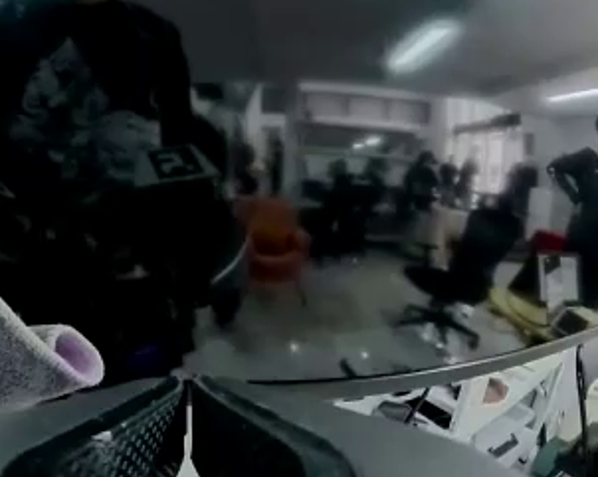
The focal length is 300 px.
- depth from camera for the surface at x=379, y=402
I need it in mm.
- Looks like 865 mm.
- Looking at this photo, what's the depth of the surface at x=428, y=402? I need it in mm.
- Its depth is about 935 mm.
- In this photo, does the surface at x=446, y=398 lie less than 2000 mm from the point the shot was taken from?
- yes
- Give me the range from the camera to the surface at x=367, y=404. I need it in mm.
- Its depth is about 854 mm.
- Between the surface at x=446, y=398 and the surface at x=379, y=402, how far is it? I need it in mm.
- Looks like 237 mm.
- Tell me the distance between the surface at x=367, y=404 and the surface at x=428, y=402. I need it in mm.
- My estimate is 240 mm.
